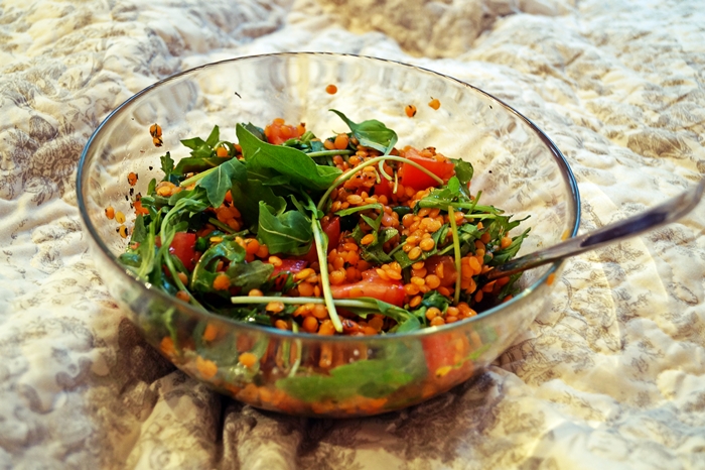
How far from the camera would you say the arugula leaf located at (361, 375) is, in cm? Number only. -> 36.1
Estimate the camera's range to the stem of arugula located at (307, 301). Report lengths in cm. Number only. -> 39.1
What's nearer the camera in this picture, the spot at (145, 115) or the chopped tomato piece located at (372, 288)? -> chopped tomato piece located at (372, 288)
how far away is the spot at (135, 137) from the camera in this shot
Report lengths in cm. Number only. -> 47.9
